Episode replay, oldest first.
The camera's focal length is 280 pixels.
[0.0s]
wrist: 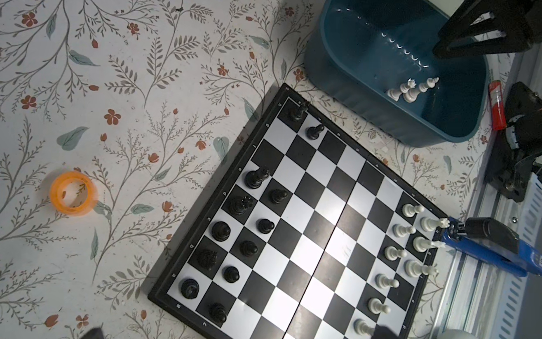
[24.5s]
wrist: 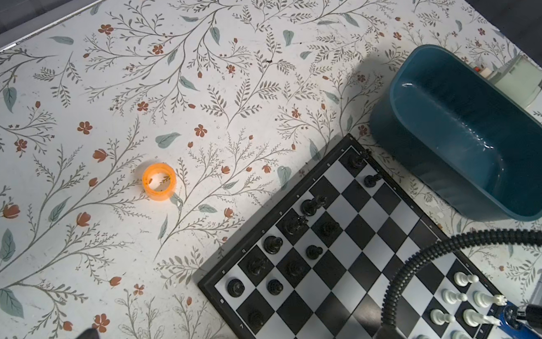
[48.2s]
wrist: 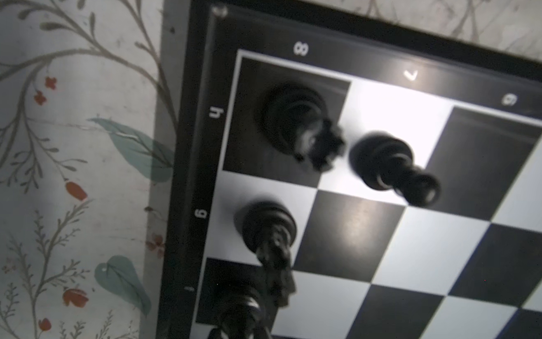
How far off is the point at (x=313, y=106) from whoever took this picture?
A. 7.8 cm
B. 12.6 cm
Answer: A. 7.8 cm
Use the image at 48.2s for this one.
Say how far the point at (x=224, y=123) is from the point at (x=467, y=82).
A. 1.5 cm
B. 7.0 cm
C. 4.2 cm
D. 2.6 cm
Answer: B. 7.0 cm
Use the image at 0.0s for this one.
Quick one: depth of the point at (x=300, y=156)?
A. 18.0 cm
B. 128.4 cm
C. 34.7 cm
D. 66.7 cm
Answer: C. 34.7 cm
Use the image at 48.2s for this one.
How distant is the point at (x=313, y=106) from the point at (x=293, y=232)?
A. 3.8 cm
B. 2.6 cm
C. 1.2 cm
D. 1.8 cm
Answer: A. 3.8 cm
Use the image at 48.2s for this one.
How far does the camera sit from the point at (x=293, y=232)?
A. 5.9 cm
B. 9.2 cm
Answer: B. 9.2 cm
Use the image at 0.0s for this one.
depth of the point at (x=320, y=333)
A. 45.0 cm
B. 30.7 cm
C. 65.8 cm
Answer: B. 30.7 cm
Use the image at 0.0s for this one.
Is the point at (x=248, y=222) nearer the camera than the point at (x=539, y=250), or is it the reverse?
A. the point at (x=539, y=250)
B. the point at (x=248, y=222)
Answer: B. the point at (x=248, y=222)
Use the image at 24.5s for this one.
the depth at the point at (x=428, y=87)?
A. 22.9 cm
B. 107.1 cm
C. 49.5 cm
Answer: C. 49.5 cm
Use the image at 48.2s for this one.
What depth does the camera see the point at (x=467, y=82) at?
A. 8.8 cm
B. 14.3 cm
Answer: A. 8.8 cm
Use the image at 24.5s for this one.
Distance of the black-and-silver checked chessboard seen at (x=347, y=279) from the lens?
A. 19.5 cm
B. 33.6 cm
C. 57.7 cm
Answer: B. 33.6 cm
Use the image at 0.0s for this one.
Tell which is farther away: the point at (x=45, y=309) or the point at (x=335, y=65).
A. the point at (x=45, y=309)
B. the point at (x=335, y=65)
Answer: B. the point at (x=335, y=65)
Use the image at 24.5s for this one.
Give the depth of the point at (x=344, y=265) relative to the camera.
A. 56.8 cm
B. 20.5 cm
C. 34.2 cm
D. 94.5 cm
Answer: C. 34.2 cm
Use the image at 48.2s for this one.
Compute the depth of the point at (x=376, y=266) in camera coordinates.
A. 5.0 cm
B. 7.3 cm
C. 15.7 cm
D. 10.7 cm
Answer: D. 10.7 cm
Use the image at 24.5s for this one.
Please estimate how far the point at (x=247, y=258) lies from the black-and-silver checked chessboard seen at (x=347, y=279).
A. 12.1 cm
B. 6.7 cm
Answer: A. 12.1 cm
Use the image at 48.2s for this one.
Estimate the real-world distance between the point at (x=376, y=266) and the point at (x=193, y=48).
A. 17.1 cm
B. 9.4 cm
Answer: B. 9.4 cm
